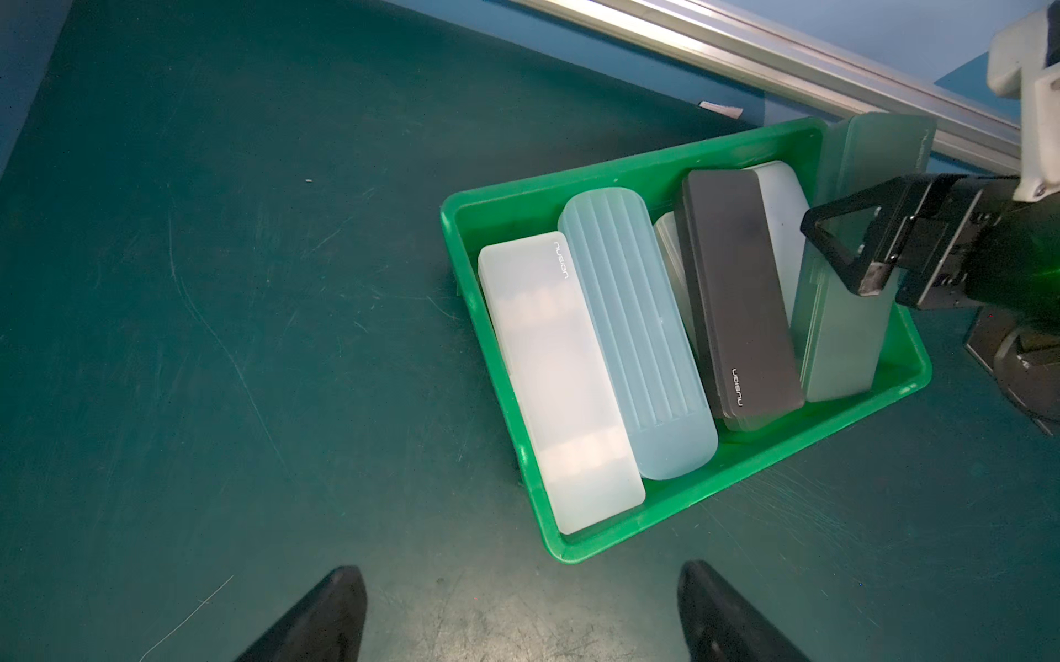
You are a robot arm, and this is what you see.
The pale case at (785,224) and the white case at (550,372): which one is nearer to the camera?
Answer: the white case
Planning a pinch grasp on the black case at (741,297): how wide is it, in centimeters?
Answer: 8.0 centimeters
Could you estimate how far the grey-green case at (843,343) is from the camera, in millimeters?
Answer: 300 millimeters
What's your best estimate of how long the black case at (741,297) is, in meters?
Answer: 0.199 meters
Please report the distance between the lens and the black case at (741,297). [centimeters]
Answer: 30.4 centimeters
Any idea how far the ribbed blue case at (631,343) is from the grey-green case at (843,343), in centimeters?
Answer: 17.9 centimeters
